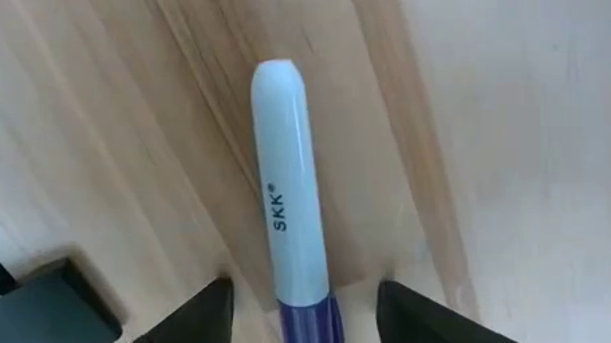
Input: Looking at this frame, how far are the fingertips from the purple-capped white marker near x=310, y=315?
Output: 2.2 centimeters
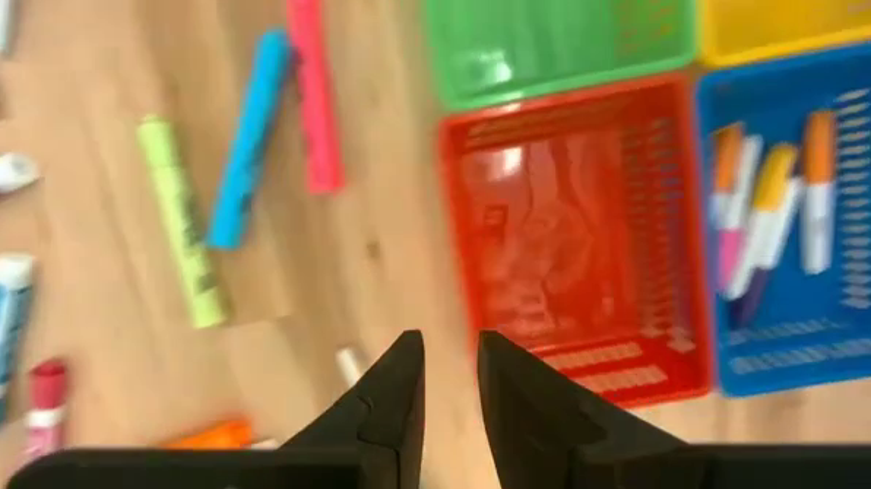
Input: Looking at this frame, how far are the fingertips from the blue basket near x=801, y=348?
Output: 24.1 centimeters
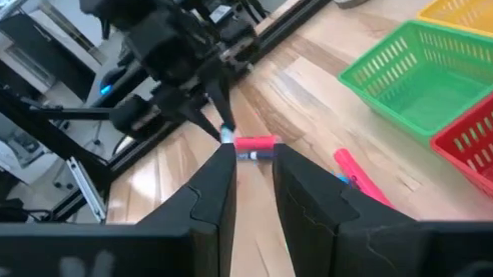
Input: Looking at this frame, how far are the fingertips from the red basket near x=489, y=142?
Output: 26.4 centimeters
